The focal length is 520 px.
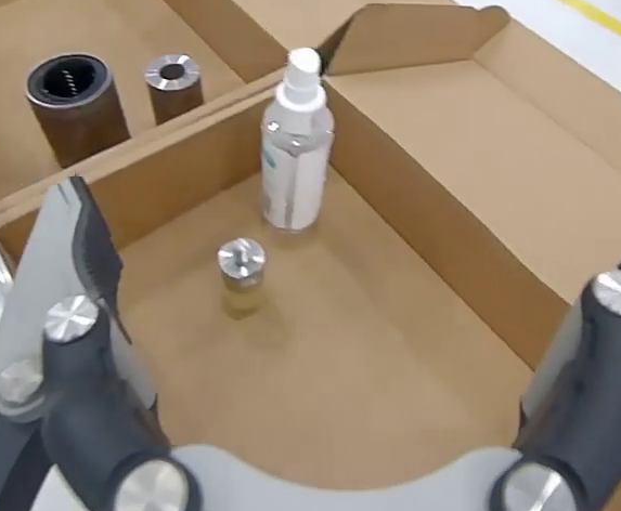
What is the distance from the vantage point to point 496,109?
409 mm

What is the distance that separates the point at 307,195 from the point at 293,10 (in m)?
0.19

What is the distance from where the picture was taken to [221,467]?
68mm

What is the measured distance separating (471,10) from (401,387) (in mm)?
324

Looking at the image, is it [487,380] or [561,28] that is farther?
[561,28]

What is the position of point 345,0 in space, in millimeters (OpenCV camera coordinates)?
(28, -255, 490)

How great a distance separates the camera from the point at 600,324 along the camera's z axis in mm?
79

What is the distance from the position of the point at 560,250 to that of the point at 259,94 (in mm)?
215

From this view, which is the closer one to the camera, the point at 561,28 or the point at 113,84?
the point at 113,84

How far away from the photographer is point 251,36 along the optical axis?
388mm

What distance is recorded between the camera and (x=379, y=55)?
37.4cm

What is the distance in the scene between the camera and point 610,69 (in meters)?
1.48

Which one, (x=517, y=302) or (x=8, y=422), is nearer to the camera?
(x=8, y=422)

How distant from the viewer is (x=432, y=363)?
1.080 feet

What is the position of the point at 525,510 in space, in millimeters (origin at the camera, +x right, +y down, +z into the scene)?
(23, 28, 59)

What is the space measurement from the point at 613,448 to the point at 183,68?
36.6cm

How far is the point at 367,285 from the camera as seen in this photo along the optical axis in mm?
351

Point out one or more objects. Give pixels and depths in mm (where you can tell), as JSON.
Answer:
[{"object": "clear spray bottle", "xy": [297, 161]}, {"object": "small metal fitting", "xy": [244, 273], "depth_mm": 302}, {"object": "small metal cylinder", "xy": [177, 86], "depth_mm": 358}, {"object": "dark hollow cylinder", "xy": [69, 103], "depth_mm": 309}]
